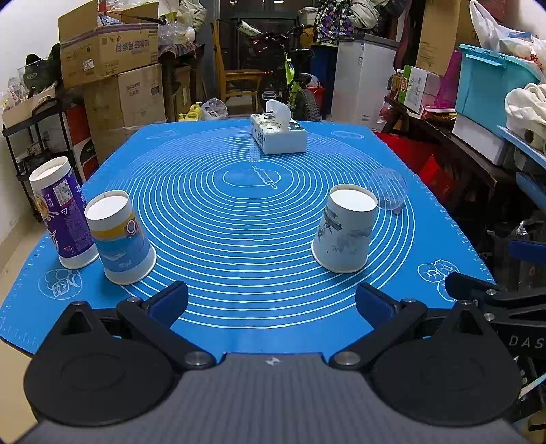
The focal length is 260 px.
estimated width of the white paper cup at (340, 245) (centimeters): 5.6
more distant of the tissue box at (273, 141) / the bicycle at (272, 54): bicycle
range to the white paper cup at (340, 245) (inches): 10.1
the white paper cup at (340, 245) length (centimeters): 9.7
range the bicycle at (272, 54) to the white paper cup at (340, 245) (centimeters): 161.0
